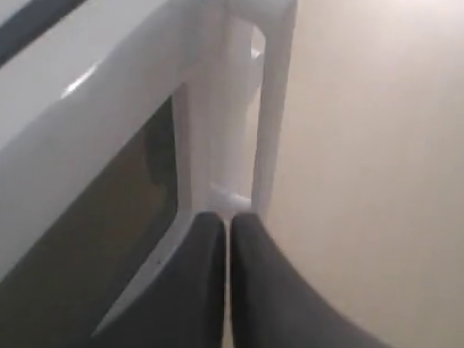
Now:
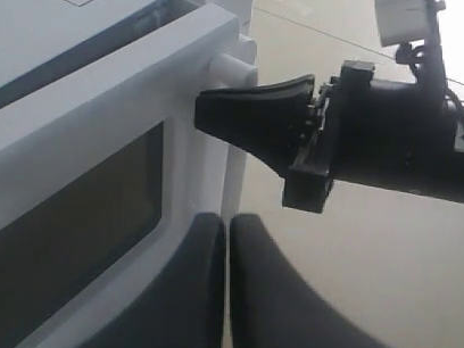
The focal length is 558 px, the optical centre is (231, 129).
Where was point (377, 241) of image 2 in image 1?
[429, 184]
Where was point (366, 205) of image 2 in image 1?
[408, 142]
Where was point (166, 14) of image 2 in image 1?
out of view
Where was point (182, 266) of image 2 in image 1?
on the gripper
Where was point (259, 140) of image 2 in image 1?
moved
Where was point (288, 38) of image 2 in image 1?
out of view
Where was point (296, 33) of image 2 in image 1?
out of view
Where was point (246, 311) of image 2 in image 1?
on the gripper
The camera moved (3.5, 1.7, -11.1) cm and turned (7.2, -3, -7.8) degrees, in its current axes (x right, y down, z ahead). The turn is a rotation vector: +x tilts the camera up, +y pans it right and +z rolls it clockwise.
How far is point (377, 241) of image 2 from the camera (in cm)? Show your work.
In image 1: (429, 184)
Lens distortion: small
Corrected for the turn = (429, 184) rotated by (-7.2, 3, 7.8) degrees = (453, 288)
Parallax in x = 453 − 377 = 76 px
Pixels from centre = 453 − 231 = 222 px
Depth = (focal length × move right − pixels from centre × move ahead) / parallax = (558 × 3.5 − 222 × (-11.1)) / 76 = (1953 − (-2464.2)) / 76 = 4417.2 / 76 = 58.1 cm
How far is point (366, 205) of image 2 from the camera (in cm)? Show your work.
In image 1: (408, 142)
Lens distortion: small
Corrected for the turn = (408, 142) rotated by (-7.2, 3, 7.8) degrees = (435, 240)
Parallax in x = 435 − 366 = 69 px
Pixels from centre = 435 − 231 = 204 px
Depth = (focal length × move right − pixels from centre × move ahead) / parallax = (558 × 3.5 − 204 × (-11.1)) / 69 = (1953 − (-2264.4)) / 69 = 4217.4 / 69 = 61.1 cm
